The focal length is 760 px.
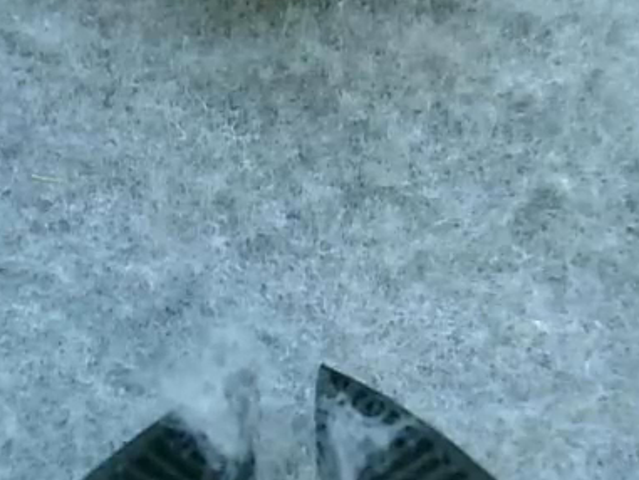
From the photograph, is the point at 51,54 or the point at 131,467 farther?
the point at 51,54

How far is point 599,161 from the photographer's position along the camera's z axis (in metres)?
0.130

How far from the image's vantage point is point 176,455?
0.353 ft

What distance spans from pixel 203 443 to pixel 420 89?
6.9 cm

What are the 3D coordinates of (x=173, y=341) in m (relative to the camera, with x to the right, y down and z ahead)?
(-0.026, 0.018, 0.131)

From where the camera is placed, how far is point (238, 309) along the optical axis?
131mm

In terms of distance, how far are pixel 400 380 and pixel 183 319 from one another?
39 mm

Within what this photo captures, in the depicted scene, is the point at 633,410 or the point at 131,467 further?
the point at 633,410

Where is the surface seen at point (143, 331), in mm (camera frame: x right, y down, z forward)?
(-31, 16, 131)

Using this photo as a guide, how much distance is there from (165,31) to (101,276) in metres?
0.045

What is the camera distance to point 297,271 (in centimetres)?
13.1

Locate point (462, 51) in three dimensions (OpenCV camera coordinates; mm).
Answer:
(24, -32, 133)

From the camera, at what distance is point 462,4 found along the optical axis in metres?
0.134

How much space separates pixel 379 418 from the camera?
10.7cm

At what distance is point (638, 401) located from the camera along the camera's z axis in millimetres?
126

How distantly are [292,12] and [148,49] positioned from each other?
0.026 meters

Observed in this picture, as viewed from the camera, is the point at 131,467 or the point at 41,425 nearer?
the point at 131,467

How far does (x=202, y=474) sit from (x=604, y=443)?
6.7 cm

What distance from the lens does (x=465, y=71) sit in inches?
5.23

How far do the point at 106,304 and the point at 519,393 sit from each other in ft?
0.238

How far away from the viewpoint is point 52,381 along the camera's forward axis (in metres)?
0.131
